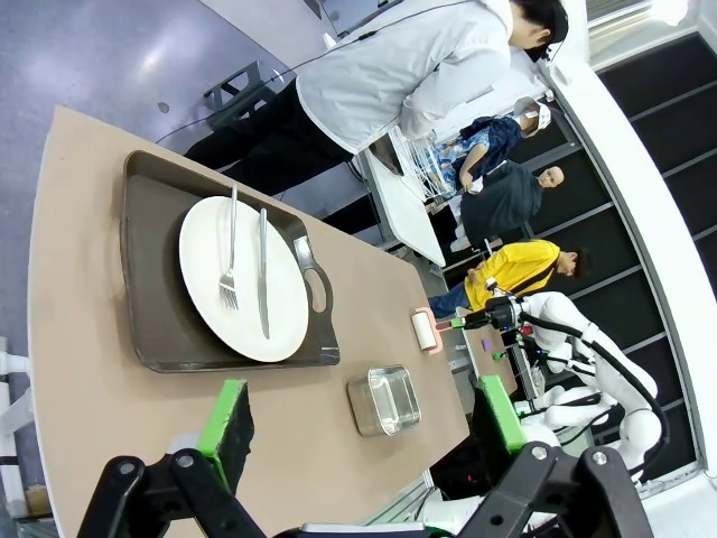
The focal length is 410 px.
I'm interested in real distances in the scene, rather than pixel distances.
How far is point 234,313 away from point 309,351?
0.570ft

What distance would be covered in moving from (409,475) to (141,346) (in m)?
0.602

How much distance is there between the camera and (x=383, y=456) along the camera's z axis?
714 mm

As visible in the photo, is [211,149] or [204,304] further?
[211,149]

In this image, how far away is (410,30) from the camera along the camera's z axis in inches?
36.09

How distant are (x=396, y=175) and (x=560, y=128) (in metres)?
2.925

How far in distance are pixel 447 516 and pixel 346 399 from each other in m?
0.591

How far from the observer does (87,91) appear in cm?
136.8

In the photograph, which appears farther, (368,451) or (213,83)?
(213,83)

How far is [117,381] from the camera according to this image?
0.350 metres

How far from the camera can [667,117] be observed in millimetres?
2999

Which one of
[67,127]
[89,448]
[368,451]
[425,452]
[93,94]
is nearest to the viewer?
[89,448]

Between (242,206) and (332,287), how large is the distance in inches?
10.72

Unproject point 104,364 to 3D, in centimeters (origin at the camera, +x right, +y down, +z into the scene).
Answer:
(-25.1, 8.9, 34.5)

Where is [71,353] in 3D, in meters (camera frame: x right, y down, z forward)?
(-0.273, 0.075, 0.316)

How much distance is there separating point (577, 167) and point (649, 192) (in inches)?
30.69

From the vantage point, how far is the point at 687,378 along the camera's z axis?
278.6cm

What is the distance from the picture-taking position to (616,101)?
3288mm

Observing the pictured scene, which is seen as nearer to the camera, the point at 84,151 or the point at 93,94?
the point at 84,151

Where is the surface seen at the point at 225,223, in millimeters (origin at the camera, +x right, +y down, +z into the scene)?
(-190, -74, 566)

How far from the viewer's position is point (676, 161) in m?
2.959

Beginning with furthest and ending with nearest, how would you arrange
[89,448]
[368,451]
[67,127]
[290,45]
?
[290,45] > [368,451] > [67,127] > [89,448]

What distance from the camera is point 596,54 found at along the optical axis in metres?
3.303
